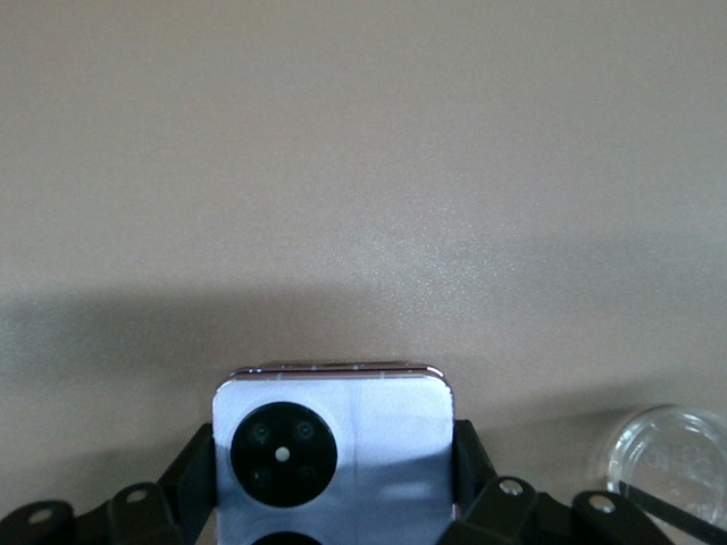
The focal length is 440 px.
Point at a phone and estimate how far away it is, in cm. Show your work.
Position in the image: (334, 451)
Opposite edges: (216, 453), (451, 453)
Span in pixels = 451 - 216 = 235 px
True span ≈ 7.0 cm
Depth = focal length × true span / span in pixels = 440 × 7.0 / 235 = 13.1 cm
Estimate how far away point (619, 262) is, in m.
0.171
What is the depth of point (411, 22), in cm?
16.8
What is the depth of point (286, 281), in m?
0.155
